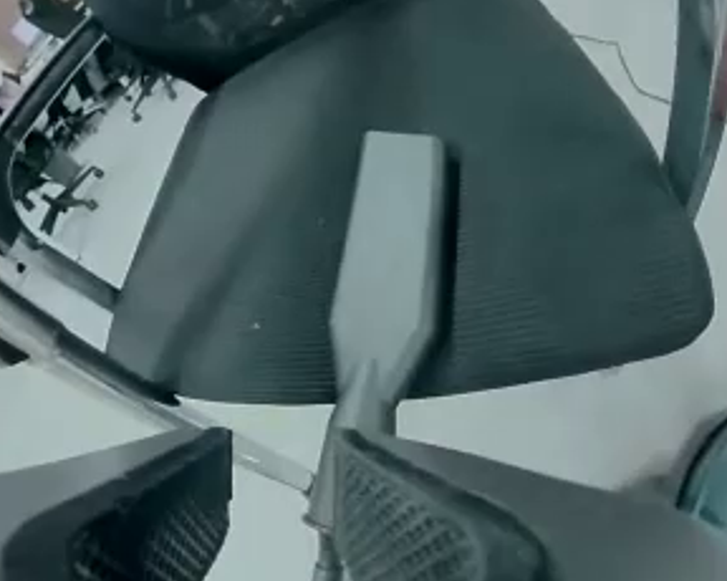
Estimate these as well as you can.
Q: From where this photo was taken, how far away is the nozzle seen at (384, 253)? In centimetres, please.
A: 22.3 centimetres or so.
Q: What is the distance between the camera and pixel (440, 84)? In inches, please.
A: It's 11.4 inches away.
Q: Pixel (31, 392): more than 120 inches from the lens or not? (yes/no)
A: no
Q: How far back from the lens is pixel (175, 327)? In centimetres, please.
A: Its depth is about 30.4 centimetres.
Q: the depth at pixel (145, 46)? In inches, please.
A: Estimated at 15.7 inches.
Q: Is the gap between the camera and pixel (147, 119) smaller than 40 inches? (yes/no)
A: no
